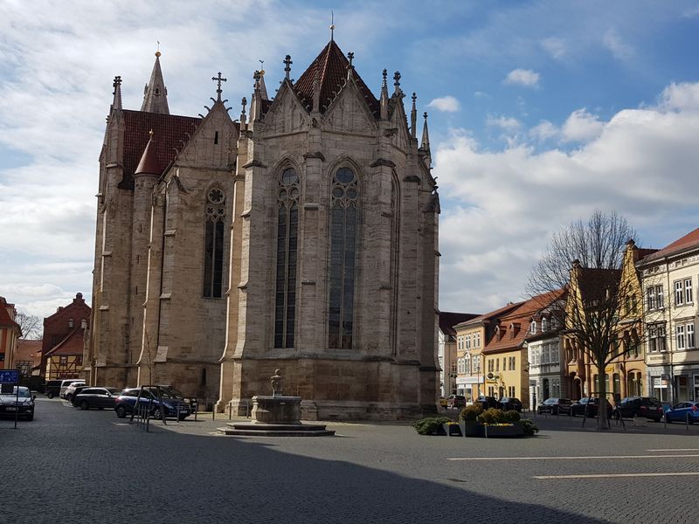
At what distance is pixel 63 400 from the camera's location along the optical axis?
68750mm

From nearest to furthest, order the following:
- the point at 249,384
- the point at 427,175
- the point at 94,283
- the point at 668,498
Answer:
the point at 668,498, the point at 249,384, the point at 427,175, the point at 94,283

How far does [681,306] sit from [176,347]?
31.5 m

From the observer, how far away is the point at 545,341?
244ft

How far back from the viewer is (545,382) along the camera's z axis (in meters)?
74.7

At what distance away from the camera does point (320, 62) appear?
148 feet

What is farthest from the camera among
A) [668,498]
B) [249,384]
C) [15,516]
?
[249,384]

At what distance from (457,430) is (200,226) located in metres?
25.3

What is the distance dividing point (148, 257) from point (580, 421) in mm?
27228

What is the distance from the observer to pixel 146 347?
162 ft

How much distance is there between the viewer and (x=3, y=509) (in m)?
10.8

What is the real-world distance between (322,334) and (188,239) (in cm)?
1366

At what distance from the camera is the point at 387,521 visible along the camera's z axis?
34.4 ft

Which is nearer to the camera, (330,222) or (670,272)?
(330,222)

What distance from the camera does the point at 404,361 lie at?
40406 millimetres

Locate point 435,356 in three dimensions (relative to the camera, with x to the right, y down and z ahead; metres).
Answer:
(4.57, 5.03, 45.25)

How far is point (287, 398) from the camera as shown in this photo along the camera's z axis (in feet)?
93.9

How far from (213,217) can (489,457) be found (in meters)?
32.7

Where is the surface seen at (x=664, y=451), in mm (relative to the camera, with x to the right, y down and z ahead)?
(8341, 5032, 22578)

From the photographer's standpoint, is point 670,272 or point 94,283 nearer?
point 670,272

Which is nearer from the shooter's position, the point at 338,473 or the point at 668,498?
the point at 668,498

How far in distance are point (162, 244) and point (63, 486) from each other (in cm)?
3876

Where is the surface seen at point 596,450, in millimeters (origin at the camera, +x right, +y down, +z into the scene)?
(6586, 5024, 22750)
